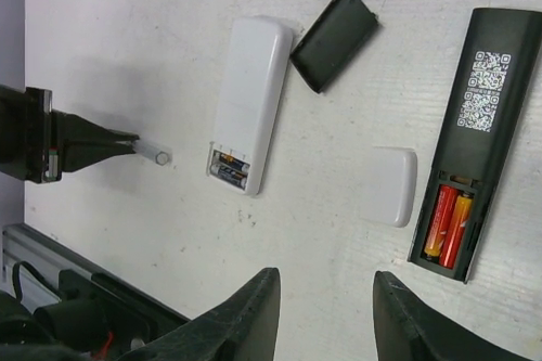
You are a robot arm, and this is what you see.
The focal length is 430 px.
<question>If this photo were mirrored by mistake, on which side of the white remote would the remote control appear, right or left?</question>
<answer>Left.</answer>
<question>If you trim the photo inward from its right edge, which gets cut off first, the white remote or the remote control?</question>
<answer>The remote control.</answer>
